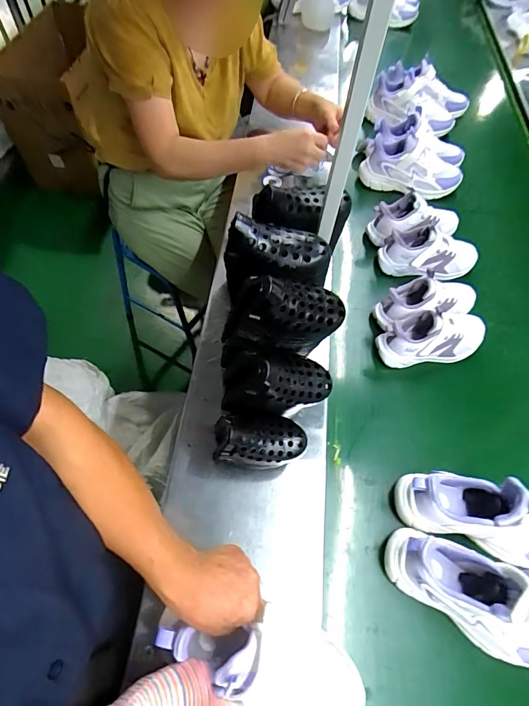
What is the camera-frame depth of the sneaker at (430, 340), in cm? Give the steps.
Opposite edges: (375, 343), (485, 331)
Physical span parallel to the image plane ≈ 20.7 cm
Apparent span = √((485 − 375)² + (343 − 331)²) = 111 px
Focal length ≈ 400 px
Distance from the camera = focal length × physical span ÷ apparent span = 400 × 20.7 ÷ 111 = 74.6 cm
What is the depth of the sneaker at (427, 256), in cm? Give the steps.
Opposite edges: (378, 249), (478, 255)
Physical span parallel to the image plane ≈ 20.9 cm
Apparent span = √((478 − 378)² + (255 − 249)²) = 100 px
Distance from the camera = focal length × physical span ÷ apparent span = 400 × 20.9 ÷ 100 = 83.6 cm
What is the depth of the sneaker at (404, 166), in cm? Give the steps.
Opposite edges: (361, 162), (462, 180)
Physical span parallel to the image plane ≈ 25.1 cm
Apparent span = √((462 − 361)² + (180 − 162)²) = 103 px
Distance from the camera = focal length × physical span ÷ apparent span = 400 × 25.1 ÷ 103 = 97.5 cm
